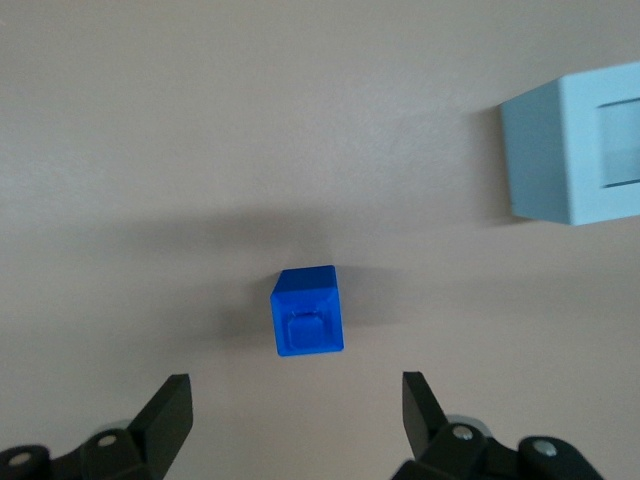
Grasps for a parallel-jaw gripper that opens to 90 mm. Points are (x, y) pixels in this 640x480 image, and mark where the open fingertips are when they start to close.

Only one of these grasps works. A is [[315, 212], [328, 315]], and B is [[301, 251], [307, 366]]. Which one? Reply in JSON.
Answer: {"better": "B", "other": "finger_hits_object"}

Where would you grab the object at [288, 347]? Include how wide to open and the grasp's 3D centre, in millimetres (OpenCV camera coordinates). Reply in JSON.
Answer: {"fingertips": [[263, 314], [354, 305]], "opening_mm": 66, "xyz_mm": [-11, 49, 276]}

